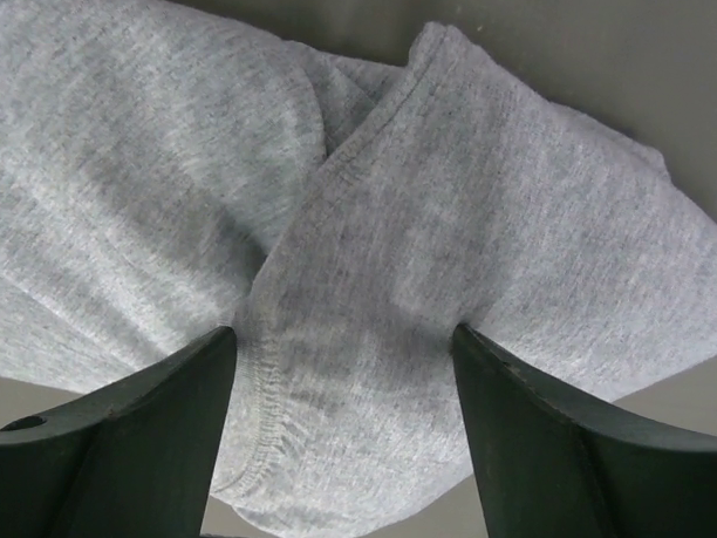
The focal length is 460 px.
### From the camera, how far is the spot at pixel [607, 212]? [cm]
~13.3 centimetres

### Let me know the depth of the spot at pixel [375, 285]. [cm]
~13.9 centimetres

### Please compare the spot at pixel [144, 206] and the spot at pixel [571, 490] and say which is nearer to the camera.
The spot at pixel [571, 490]

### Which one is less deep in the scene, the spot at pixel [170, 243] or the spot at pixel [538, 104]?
The spot at pixel [538, 104]

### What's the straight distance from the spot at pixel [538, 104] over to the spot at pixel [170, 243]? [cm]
~11.6 centimetres

